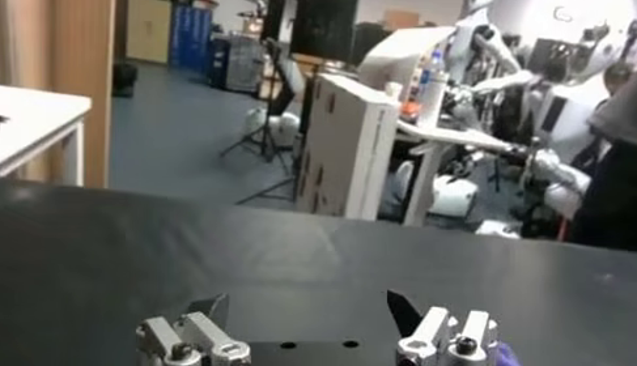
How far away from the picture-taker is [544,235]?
2142 mm

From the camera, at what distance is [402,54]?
8.370 ft

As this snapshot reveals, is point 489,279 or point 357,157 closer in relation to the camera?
point 489,279

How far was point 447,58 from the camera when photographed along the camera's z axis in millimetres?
2864

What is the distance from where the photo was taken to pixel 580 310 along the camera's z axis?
539 mm

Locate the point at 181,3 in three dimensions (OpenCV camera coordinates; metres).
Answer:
(-2.072, -2.697, 6.488)

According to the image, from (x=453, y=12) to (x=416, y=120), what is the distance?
6041 millimetres

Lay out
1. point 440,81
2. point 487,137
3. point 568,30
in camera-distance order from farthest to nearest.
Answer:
1. point 568,30
2. point 487,137
3. point 440,81

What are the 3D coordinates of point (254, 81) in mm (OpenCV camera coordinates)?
(-869, -1356, 5831)

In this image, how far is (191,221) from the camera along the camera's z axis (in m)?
0.549

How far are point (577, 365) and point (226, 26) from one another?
6.914m

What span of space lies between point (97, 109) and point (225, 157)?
1468mm

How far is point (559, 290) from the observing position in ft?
1.892

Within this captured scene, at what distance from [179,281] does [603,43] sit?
1.953m

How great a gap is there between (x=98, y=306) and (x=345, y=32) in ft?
6.501

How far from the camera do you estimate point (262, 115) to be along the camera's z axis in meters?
3.827

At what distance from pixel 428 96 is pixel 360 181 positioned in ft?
1.240

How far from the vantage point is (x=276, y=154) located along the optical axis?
3.549 metres

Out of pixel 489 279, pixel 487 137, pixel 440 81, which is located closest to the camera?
pixel 489 279

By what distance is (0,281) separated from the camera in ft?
1.201

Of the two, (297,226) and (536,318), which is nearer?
(536,318)

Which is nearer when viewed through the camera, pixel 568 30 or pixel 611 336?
pixel 611 336

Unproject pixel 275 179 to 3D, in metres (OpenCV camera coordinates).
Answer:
(-0.307, -0.021, 3.030)
